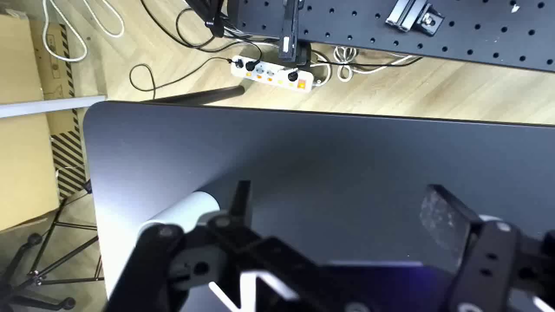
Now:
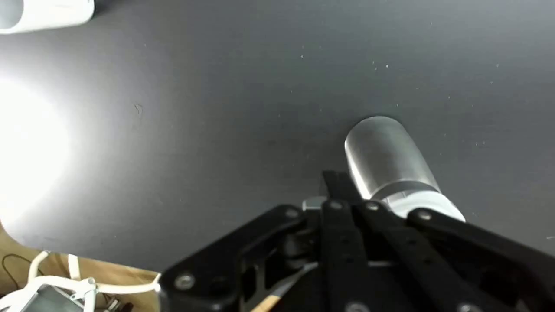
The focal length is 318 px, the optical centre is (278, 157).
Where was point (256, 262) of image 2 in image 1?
on the gripper
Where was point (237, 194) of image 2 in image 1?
out of view
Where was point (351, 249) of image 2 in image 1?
on the gripper
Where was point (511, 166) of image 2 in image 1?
out of view
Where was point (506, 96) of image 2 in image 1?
out of view
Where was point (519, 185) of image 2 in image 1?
out of view
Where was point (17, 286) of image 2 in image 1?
out of view
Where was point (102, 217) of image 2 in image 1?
out of view
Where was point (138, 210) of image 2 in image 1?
out of view
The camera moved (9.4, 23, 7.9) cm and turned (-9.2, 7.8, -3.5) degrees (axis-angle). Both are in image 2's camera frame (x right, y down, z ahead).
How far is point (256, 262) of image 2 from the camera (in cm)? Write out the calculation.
In image 1: it moves with the camera, so can't triangulate
Depth ≈ 10.1 cm
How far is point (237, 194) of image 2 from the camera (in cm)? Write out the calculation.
In image 1: out of view, so can't triangulate
Depth ≈ 57.4 cm
